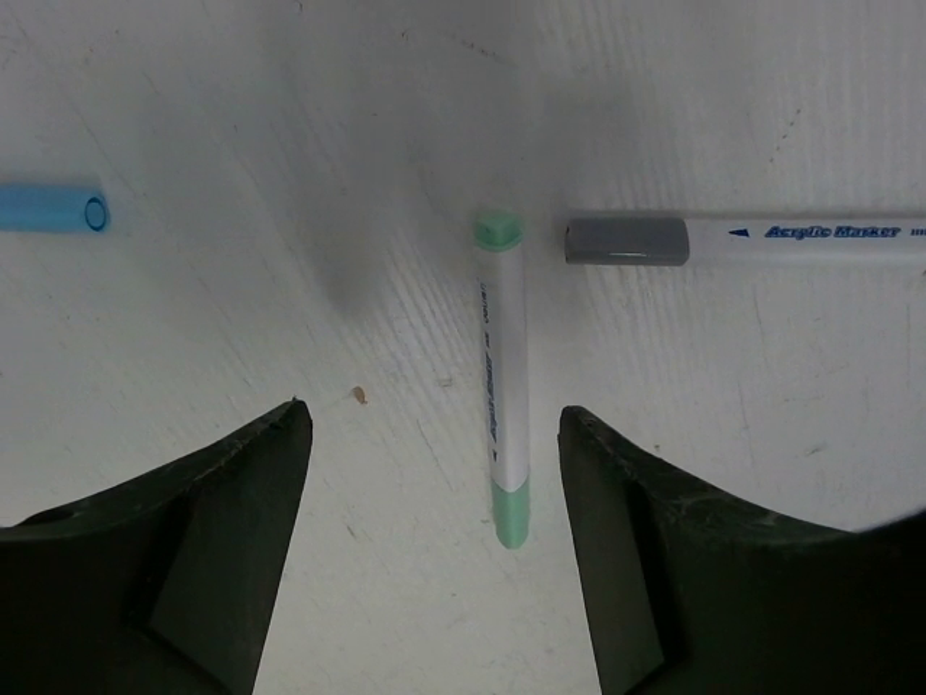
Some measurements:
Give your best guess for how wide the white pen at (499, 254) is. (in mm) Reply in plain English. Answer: In reality, the white pen at (499, 254) is 13 mm wide.
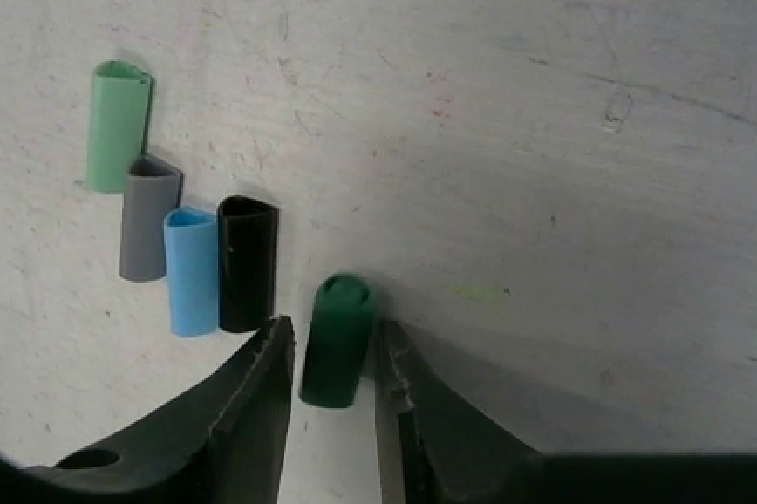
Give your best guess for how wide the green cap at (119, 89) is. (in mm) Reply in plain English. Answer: In reality, the green cap at (119, 89) is 12 mm wide.
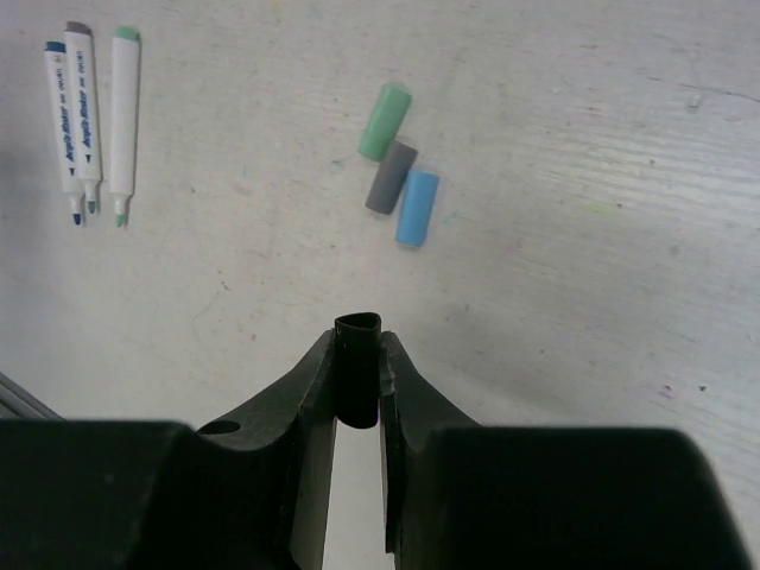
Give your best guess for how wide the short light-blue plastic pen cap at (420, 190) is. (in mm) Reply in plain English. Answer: In reality, the short light-blue plastic pen cap at (420, 190) is 13 mm wide.
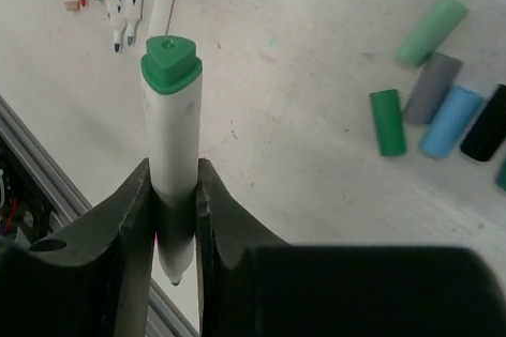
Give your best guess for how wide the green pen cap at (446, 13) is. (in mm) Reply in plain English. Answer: In reality, the green pen cap at (446, 13) is 13 mm wide.
